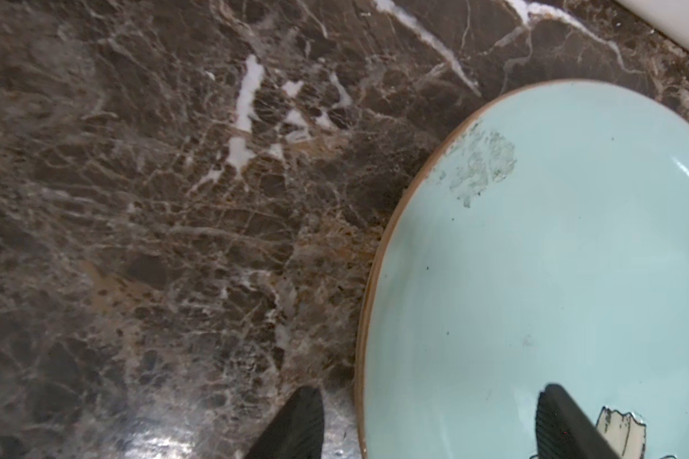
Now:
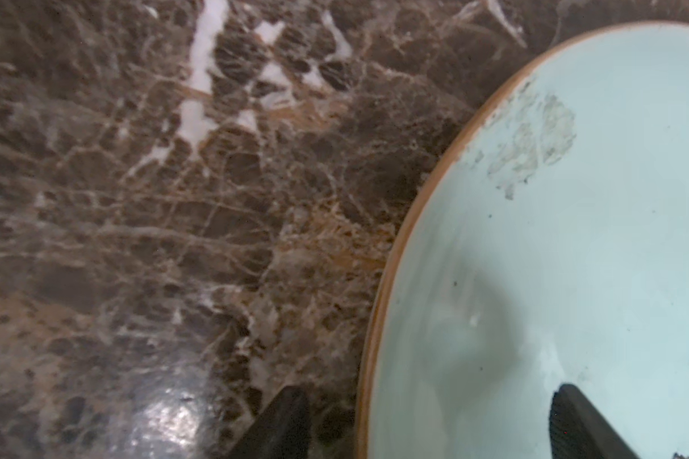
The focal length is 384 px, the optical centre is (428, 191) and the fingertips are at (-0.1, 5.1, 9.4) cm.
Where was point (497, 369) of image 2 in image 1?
[461, 336]
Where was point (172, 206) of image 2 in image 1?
[222, 212]
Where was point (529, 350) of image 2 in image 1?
[486, 322]
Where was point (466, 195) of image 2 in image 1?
[434, 204]
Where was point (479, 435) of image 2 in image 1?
[448, 389]
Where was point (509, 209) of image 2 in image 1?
[467, 214]
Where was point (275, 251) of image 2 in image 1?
[295, 246]
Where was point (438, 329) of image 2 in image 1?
[415, 304]
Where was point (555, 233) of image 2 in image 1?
[503, 233]
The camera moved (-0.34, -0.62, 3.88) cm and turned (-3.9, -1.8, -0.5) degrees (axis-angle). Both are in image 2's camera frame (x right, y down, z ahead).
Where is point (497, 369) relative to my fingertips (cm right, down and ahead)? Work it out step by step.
In image 1: (461, 336)
Lens distortion: small
Corrected for the turn = (461, 336) rotated by (3.9, 1.8, 0.5) degrees = (471, 308)
Shift in y = 308 - 369 = -61 px
Pixels from centre = 308 - 191 = 117 px
Depth = (focal length * move down - pixels from centre * move ahead) / shift = (384 * (-0.62) - 117 * 3.88) / (-61) = (-238.08 - 453.96) / (-61) = -692.04 / (-61) = 11.3 cm
Right of the camera: about 2.0 cm
Down from the camera: about 4.9 cm
Offset = (right, down, depth) - fingertips = (2.0, 4.9, 11.3) - (-0.1, 5.1, 9.4) = (2.1, -0.2, 1.9) cm
Between the fingers? no
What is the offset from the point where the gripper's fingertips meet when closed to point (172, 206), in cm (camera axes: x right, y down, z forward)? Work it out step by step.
In image 1: (222, 212)
Lens distortion: small
Corrected for the turn = (222, 212) rotated by (3.9, 1.8, 0.5) degrees = (237, 184)
Shift in x = 237 - 172 = 65 px
Pixels from centre = 237 - 428 = -191 px
Depth = (focal length * move right - pixels from centre * move ahead) / shift = (384 * (-0.34) - (-191) * 3.88) / 65 = (-130.56 - (-741.08)) / 65 = 610.52 / 65 = 9.4 cm
Right of the camera = (x - centre x) * depth / focal length = (172 - 428) * 9.4 / 384 = -6.3 cm
Down from the camera = (y - centre y) * depth / focal length = (206 - 191) * 9.4 / 384 = 0.4 cm
Offset = (right, down, depth) - fingertips = (-6.3, 0.4, 9.4) - (-0.1, 5.1, 9.4) = (-6.2, -4.7, 0.0) cm
Between the fingers? no
